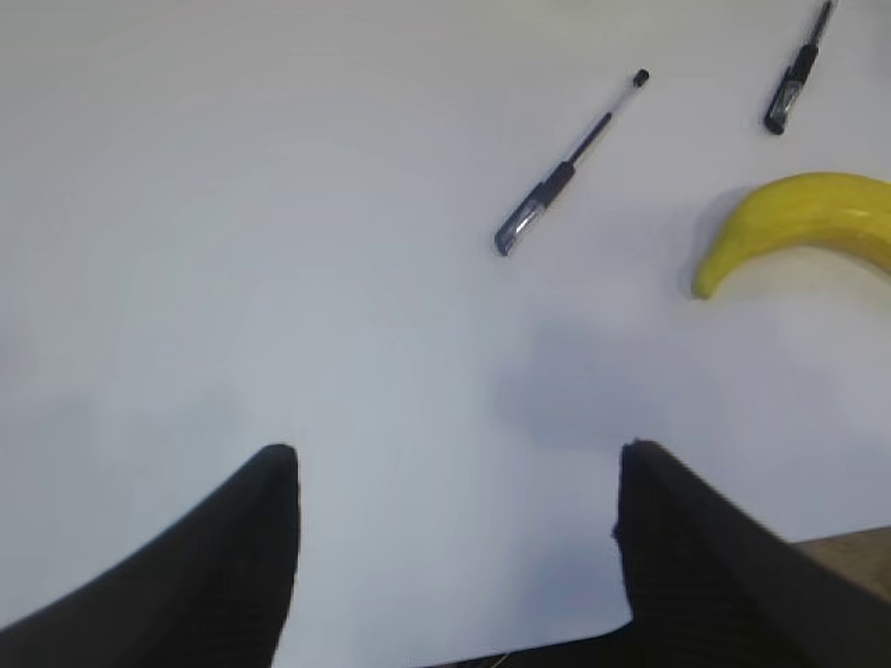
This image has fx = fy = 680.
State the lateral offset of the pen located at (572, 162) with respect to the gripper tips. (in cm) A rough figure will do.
Around 7 centimeters right.
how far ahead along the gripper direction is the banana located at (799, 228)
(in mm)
Something like 255 millimeters.
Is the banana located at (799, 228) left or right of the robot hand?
From what I can see, right.
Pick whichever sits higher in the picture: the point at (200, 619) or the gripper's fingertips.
The gripper's fingertips are higher in the picture.
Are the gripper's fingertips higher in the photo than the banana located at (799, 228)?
No.
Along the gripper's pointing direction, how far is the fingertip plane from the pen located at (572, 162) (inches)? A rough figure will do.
The pen located at (572, 162): 12 inches.
